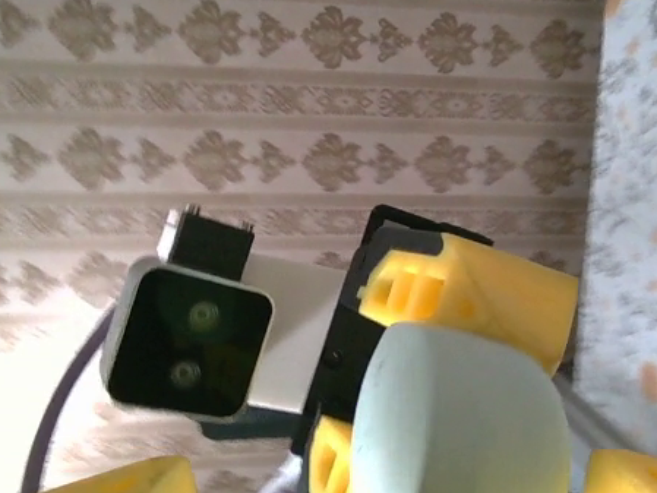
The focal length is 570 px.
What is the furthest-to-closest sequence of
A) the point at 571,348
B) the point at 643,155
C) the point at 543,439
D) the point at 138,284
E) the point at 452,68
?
the point at 571,348
the point at 452,68
the point at 643,155
the point at 138,284
the point at 543,439

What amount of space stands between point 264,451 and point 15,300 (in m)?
0.348

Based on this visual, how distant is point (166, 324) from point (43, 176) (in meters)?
0.586

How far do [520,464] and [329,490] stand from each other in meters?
0.075

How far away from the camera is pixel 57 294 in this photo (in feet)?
2.289

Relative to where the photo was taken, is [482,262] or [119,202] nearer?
[482,262]

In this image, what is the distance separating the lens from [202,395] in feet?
0.559

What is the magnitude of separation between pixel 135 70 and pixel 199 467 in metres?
0.488

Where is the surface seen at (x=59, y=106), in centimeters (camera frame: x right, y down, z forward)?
(-29.6, -15.5, 66.3)

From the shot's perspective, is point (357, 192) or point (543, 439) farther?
point (357, 192)

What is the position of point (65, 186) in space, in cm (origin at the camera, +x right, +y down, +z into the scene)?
(-29.7, -6.8, 67.8)

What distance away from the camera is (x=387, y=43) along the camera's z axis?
0.667 metres

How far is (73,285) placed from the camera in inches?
27.43

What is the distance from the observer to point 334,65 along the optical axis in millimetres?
669

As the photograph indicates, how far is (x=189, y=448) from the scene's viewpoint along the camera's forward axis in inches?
29.07

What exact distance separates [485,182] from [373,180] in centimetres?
13.9

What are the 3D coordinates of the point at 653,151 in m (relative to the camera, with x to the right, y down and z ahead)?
(0.305, -0.090, 0.510)

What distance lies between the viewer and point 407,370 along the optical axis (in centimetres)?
9.5

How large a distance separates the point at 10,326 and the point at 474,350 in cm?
73.0

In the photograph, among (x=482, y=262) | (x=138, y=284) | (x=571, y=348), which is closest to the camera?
(x=482, y=262)

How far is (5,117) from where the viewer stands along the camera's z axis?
662mm

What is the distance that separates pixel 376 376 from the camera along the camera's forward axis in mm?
107

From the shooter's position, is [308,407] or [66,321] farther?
[66,321]
